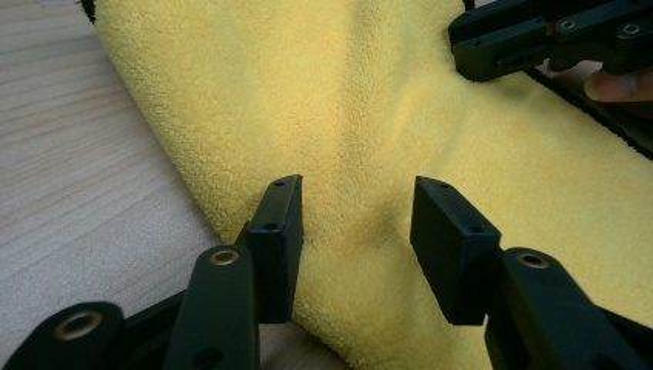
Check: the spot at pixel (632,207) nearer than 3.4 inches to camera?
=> no
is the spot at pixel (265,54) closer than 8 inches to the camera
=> yes
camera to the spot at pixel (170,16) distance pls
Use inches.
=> 4.0 inches
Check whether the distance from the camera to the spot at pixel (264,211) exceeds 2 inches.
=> yes
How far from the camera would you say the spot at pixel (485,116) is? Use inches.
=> 6.5 inches
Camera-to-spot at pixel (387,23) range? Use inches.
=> 6.2 inches
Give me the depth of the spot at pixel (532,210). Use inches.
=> 5.4 inches
